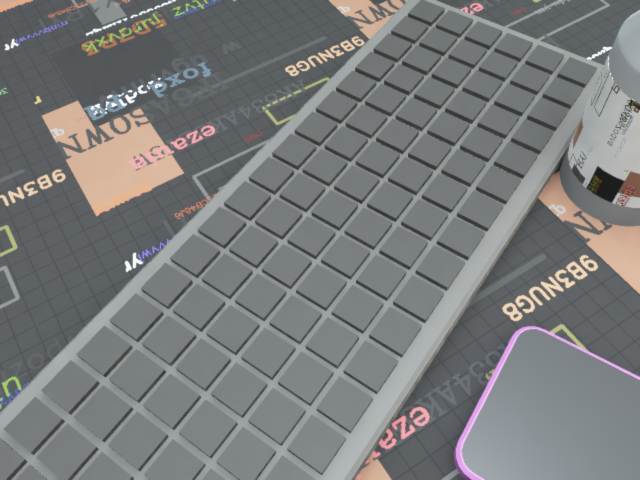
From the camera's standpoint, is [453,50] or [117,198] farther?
[453,50]

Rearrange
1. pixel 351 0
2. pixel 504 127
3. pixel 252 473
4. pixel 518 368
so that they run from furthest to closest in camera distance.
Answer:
pixel 351 0
pixel 504 127
pixel 518 368
pixel 252 473

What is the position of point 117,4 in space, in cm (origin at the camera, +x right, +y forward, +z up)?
(-13.3, 42.4, 15.5)

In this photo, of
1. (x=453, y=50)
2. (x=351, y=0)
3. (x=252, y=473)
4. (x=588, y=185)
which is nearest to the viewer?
(x=252, y=473)

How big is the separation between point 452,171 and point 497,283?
59 mm

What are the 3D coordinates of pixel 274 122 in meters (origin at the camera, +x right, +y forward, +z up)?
(-0.025, 0.360, 0.066)

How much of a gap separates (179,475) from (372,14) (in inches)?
11.85

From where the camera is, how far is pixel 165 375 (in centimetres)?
26.3

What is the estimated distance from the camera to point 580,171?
309 millimetres

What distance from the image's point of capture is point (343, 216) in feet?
0.99

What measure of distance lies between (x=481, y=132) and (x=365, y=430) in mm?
165

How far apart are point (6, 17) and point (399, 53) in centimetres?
25.9

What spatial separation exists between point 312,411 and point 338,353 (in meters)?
0.03

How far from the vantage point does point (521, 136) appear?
1.072 feet

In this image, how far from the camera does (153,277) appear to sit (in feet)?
0.94

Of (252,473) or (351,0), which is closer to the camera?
(252,473)

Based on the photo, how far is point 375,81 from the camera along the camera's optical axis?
352 millimetres

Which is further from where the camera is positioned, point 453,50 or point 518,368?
point 453,50

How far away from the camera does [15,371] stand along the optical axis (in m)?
0.28

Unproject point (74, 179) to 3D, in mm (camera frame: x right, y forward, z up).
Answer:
(-130, 341, 32)

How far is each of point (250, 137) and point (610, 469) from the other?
0.23 m

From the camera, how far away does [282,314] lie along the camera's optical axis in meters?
0.27

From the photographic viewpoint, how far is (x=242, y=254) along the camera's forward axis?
0.956ft
